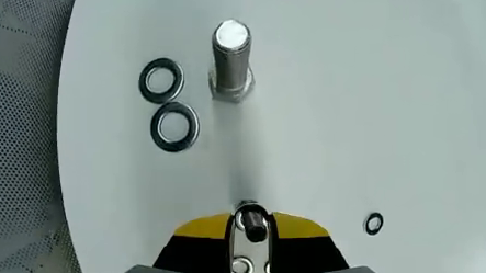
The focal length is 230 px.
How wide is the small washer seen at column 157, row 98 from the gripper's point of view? 3.5cm.
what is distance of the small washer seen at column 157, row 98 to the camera 16.4cm.
